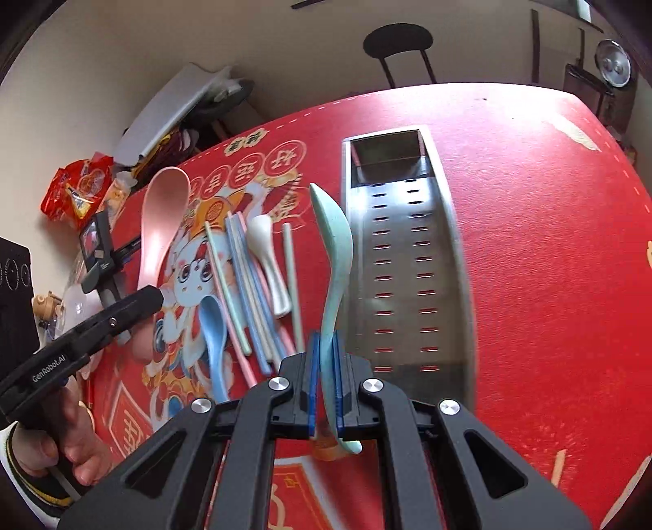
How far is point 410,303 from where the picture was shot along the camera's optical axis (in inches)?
8.08

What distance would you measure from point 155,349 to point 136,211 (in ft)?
1.51

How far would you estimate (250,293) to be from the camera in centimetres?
26.6

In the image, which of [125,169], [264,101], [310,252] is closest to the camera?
[310,252]

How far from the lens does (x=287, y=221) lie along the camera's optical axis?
0.30 m

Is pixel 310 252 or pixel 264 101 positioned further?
pixel 264 101

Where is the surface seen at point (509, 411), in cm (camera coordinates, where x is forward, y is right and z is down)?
(13.6, 14.8, 11.2)

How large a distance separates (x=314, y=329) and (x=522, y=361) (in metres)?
0.19

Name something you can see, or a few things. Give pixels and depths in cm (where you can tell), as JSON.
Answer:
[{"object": "handle", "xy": [153, 263], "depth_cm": 14.7}, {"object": "blue spoon", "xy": [214, 326], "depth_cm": 25.8}, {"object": "tray", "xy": [408, 261], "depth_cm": 22.1}, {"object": "green spoon", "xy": [336, 245], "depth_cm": 11.9}, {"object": "black chair", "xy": [399, 45]}, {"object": "white spoon", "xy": [267, 253], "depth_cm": 27.4}]

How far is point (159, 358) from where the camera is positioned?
290 millimetres

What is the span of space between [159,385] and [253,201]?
0.30 meters

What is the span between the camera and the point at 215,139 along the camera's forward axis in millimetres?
910

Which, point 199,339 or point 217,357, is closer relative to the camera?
point 217,357

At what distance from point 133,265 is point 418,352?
541mm

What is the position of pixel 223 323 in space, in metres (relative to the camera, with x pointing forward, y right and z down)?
(0.255, -0.109, 0.056)

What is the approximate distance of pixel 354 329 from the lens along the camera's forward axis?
210 millimetres

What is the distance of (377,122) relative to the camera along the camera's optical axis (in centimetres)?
32.0

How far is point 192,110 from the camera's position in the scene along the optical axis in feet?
2.45
